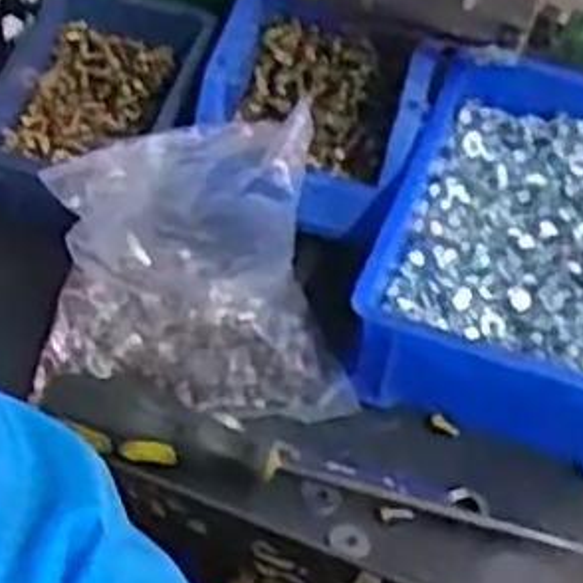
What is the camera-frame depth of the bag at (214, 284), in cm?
58.9
